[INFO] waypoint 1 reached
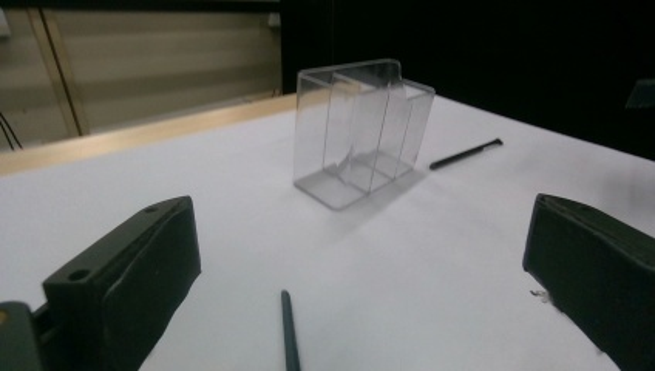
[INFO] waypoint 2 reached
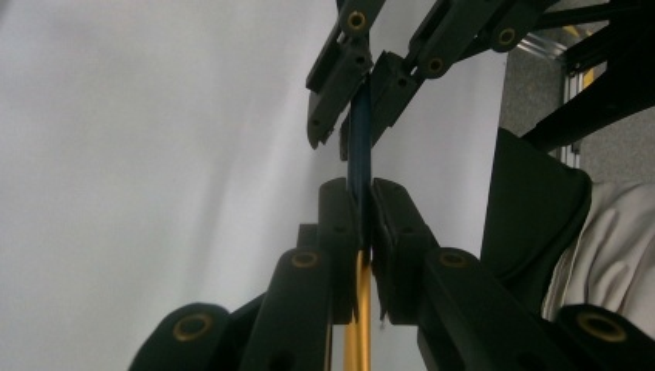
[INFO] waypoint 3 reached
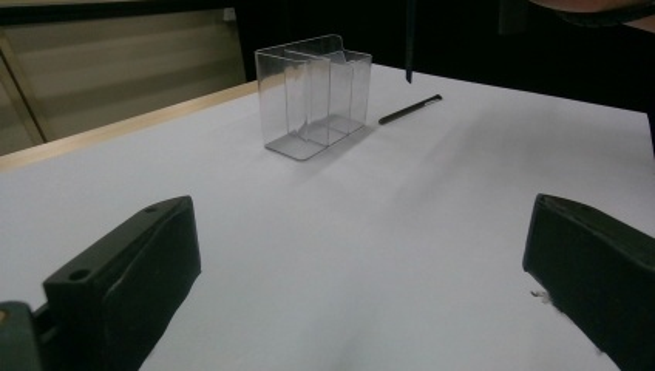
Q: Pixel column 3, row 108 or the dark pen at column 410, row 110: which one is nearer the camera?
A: dark pen at column 410, row 110
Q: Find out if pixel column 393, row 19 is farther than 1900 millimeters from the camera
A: No.
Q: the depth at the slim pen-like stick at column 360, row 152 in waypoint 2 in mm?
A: 91
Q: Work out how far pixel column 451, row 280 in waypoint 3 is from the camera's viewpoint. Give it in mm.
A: 220
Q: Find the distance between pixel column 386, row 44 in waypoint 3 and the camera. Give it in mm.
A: 1037
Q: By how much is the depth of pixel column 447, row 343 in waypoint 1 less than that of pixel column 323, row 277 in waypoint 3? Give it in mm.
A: 33
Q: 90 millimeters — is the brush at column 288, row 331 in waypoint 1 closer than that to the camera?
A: No.
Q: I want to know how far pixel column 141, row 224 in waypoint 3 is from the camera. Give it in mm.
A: 72
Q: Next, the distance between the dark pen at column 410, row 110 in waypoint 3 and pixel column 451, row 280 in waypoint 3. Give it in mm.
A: 298
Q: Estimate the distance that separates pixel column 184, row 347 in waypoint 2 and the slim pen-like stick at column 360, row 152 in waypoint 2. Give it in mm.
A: 61
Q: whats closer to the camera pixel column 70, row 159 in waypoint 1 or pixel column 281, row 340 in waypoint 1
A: pixel column 281, row 340 in waypoint 1
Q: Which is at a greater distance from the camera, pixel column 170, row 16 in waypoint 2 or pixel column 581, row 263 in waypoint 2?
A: pixel column 581, row 263 in waypoint 2
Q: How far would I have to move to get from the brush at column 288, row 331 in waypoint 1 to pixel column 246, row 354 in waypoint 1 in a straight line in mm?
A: 24
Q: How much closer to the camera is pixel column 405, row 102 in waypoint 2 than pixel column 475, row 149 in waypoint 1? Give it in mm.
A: 295
